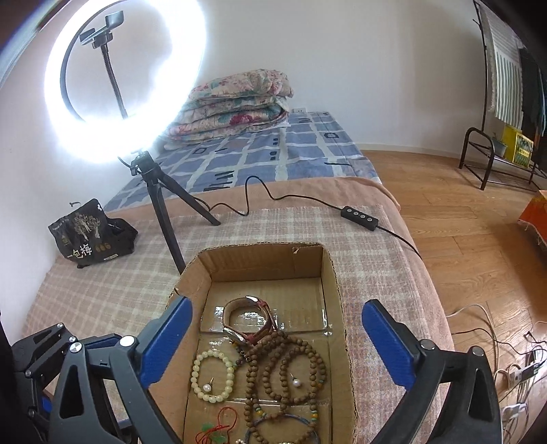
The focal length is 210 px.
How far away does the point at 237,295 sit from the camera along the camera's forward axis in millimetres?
267

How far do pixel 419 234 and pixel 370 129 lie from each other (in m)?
0.987

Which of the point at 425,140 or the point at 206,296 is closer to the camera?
the point at 206,296

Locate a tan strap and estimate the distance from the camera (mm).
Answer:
(250, 323), 234 mm

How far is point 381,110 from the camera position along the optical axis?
1174 millimetres

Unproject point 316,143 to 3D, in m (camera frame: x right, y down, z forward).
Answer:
(0.155, -0.353, 0.726)

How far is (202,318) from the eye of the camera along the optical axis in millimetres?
246

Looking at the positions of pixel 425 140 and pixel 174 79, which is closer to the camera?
pixel 174 79

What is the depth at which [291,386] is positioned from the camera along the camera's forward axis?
0.174 m

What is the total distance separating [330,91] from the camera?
3.753 ft

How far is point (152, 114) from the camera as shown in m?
0.190

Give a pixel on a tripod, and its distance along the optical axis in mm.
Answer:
[161,205], 284 mm

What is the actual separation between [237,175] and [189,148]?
54.0cm

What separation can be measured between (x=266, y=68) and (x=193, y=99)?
2.017 feet

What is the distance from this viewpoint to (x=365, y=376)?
0.171 metres

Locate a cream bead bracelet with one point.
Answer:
(212, 376)

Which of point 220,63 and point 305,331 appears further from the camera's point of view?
point 220,63

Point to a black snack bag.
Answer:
(89, 234)

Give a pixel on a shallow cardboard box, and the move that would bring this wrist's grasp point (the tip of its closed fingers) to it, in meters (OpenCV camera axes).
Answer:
(328, 273), offset (0.058, 0.003, 0.095)

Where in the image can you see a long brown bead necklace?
[284,372]

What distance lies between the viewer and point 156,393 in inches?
5.27

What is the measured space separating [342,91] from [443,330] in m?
1.483

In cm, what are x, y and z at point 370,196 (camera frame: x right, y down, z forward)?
(20.1, -8.6, 40.3)
